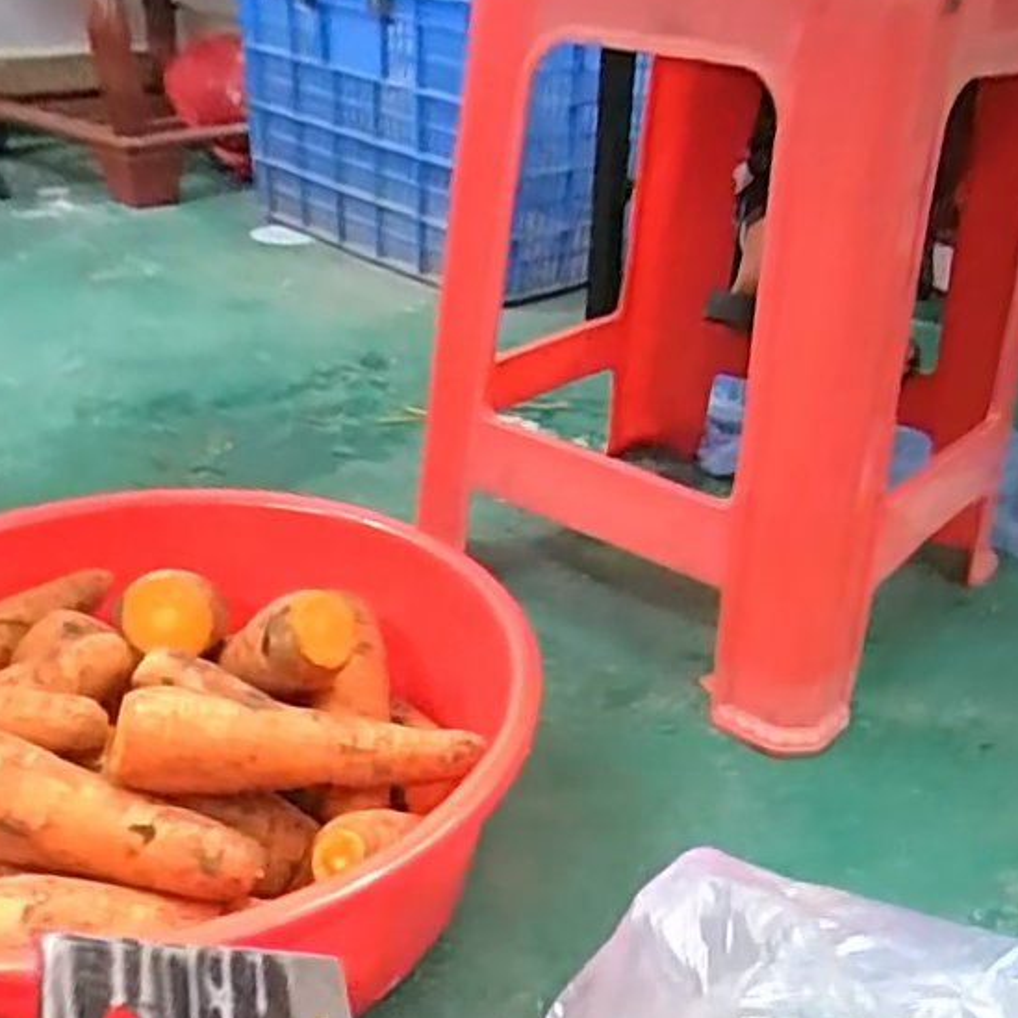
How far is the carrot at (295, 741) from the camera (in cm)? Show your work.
Edge pixels: (114, 724), (463, 775)
Physical size ≈ 16.3 cm
Size in pixels = √((463 − 114)² + (775 − 724)²) = 353 px
Focal length ≈ 1090 px
Depth = focal length × physical size ÷ size in pixels = 1090 × 16.3 ÷ 353 = 50.3 cm
